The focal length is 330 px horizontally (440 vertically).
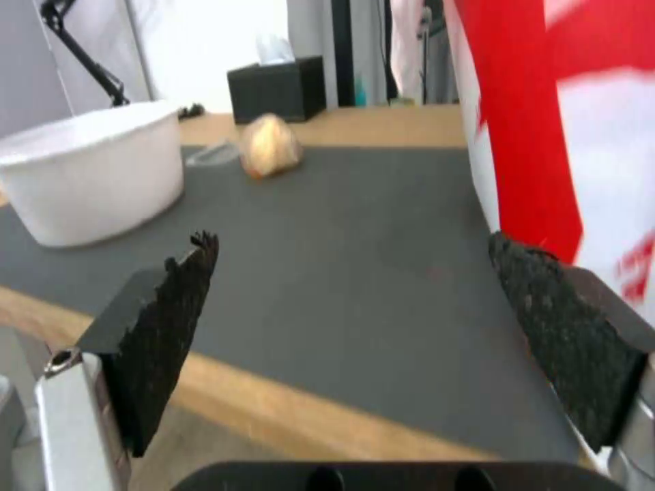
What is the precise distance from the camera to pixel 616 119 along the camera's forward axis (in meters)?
0.123

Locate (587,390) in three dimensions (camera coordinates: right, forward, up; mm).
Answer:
(65, 83, -28)

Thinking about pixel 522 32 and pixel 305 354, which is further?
pixel 305 354

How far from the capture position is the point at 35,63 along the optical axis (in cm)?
108.7

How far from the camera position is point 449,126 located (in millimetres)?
590

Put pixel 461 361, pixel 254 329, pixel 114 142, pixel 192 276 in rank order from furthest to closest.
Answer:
pixel 114 142, pixel 254 329, pixel 461 361, pixel 192 276

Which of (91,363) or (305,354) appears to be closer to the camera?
(91,363)

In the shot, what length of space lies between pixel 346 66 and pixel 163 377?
3.079 ft

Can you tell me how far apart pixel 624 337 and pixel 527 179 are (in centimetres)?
10.0

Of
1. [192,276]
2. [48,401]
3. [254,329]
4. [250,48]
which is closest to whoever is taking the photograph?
[48,401]

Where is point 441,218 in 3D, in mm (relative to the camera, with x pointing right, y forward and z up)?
(118, 345, 20)

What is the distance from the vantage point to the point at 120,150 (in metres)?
0.381

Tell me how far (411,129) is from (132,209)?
45.8 centimetres

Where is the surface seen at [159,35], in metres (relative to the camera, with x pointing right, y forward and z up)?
(-0.506, 0.991, 0.471)

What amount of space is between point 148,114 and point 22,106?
865 mm

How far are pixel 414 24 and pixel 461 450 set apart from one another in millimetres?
184

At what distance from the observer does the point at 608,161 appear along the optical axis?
12.7 centimetres

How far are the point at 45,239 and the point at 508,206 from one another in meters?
0.508

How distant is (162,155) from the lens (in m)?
0.433

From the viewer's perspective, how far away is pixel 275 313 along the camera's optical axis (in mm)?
273

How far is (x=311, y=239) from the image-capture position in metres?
0.356

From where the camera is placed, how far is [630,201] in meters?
0.124
